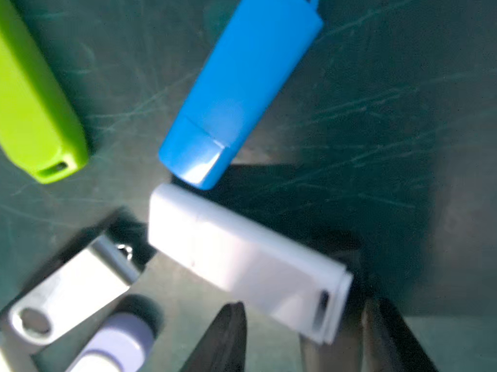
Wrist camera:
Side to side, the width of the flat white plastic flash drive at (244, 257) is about 2.0 centimeters.
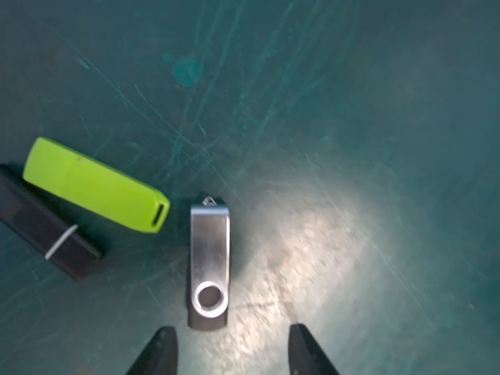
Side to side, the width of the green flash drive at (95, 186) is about 1.9 centimeters.
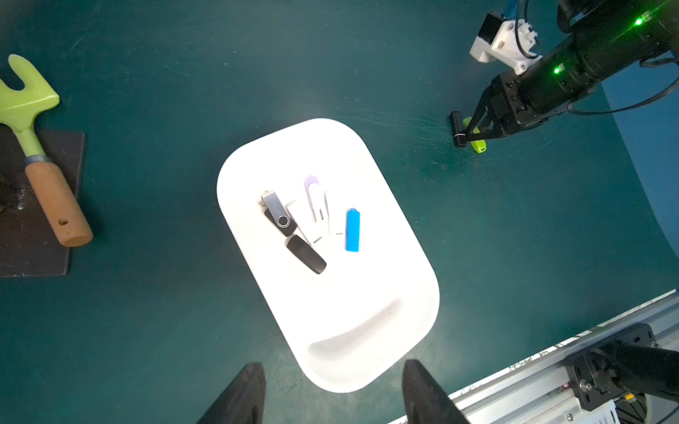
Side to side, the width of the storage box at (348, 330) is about 16.0 centimeters.
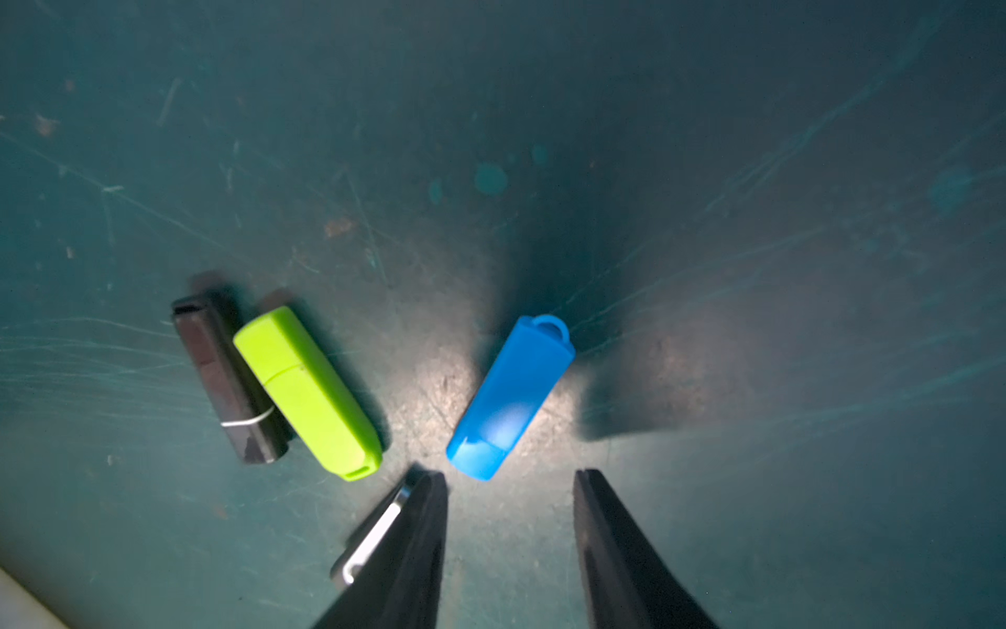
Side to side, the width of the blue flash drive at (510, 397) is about 1.7 centimeters.
